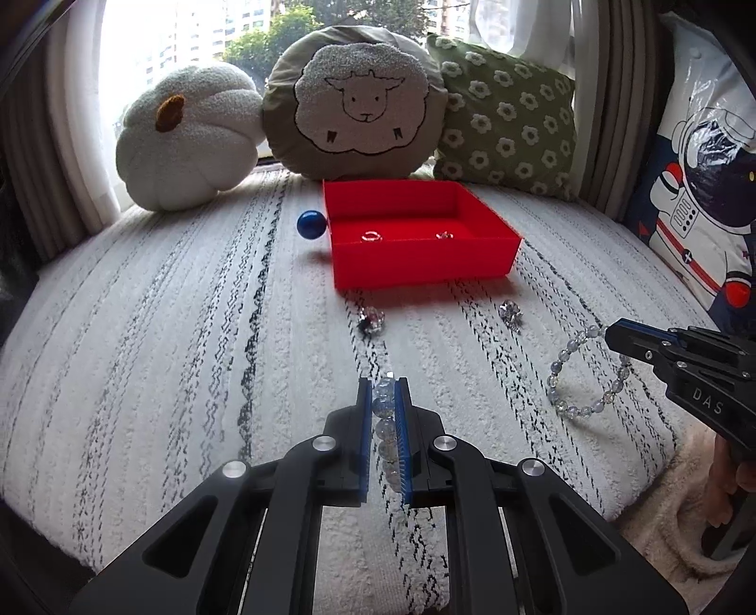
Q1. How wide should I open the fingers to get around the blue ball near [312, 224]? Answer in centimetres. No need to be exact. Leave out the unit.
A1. 3

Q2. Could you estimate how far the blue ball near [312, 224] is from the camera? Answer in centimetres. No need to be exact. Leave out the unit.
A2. 31

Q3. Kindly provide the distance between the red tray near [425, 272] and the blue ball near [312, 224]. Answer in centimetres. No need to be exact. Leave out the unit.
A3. 14

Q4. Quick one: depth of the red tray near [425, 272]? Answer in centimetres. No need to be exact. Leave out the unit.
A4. 29

